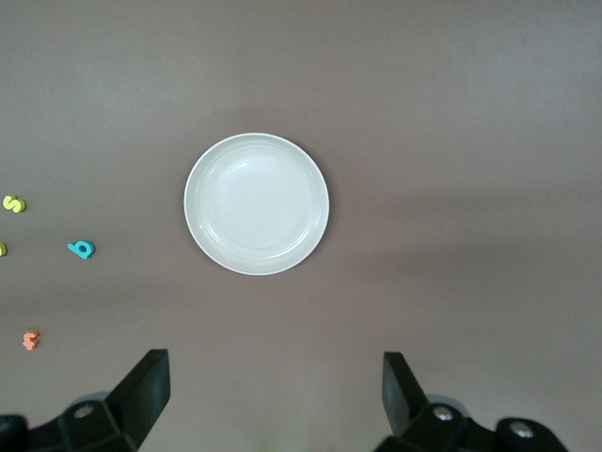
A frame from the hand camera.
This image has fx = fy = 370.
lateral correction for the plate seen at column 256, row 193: left
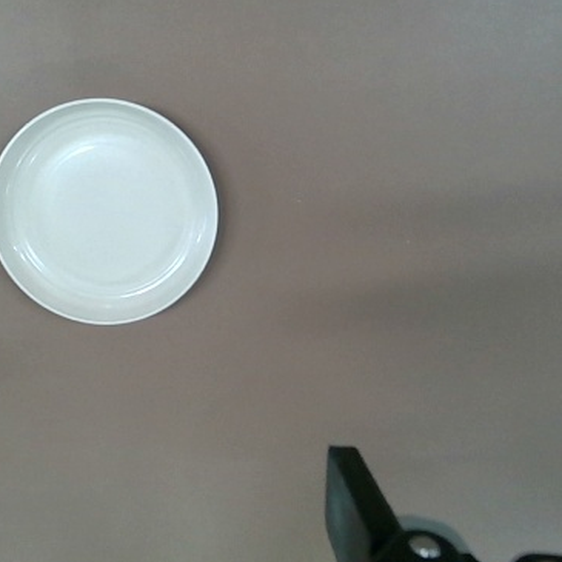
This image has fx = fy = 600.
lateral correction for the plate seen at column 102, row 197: left
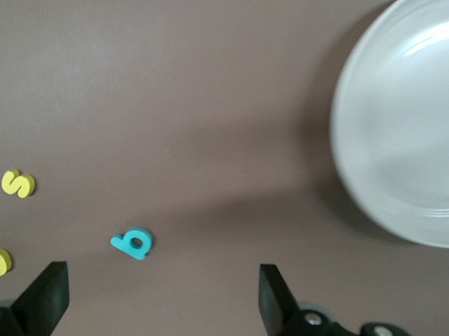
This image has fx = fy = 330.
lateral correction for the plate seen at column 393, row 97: right
